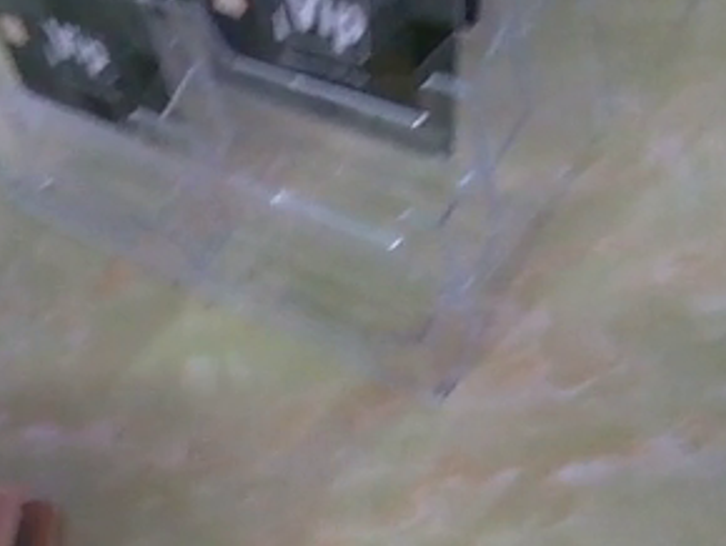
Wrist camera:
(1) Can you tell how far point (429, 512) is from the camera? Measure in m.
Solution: ~0.263 meters
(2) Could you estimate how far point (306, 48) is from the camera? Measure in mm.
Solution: ~269 millimeters
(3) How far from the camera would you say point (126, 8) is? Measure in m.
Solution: ~0.291 meters
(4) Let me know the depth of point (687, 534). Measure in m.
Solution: ~0.237 meters
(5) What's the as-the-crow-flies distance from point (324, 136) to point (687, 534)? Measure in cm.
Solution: ~17.7 centimeters
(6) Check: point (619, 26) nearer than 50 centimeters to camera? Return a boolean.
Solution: True
